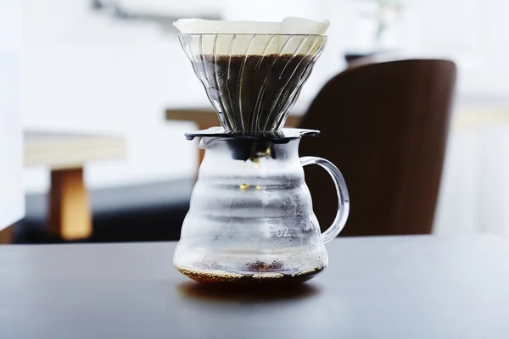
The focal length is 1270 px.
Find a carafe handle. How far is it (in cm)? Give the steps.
Location: (340, 196)
Edge pixels: (325, 159), (340, 230)
Apparent size = √((340 − 325)² + (230 − 159)²) = 73 px
Real size ≈ 6.2 cm
Distance = focal length × real size / apparent size = 1270 × 6.2 / 73 = 107.9 cm
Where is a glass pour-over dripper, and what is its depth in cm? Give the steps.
Location: (252, 75)
Edge pixels: (198, 75), (310, 73)
Apparent size = √((310 − 198)² + (75 − 73)²) = 112 px
Real size ≈ 9.2 cm
Distance = focal length × real size / apparent size = 1270 × 9.2 / 112 = 104.3 cm
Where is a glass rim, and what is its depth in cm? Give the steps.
Location: (248, 35)
Edge pixels: (177, 35), (325, 35)
Apparent size = 325 − 177 = 148 px
Real size ≈ 11.9 cm
Distance = focal length × real size / apparent size = 1270 × 11.9 / 148 = 102.1 cm
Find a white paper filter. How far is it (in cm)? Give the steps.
Location: (253, 36)
Edge pixels: (175, 25), (324, 36)
Apparent size = √((324 − 175)² + (36 − 25)²) = 149 px
Real size ≈ 12.1 cm
Distance = focal length × real size / apparent size = 1270 × 12.1 / 149 = 103.1 cm
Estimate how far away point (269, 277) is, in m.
1.015
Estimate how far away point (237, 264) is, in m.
1.018
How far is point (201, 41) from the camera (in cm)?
103.7
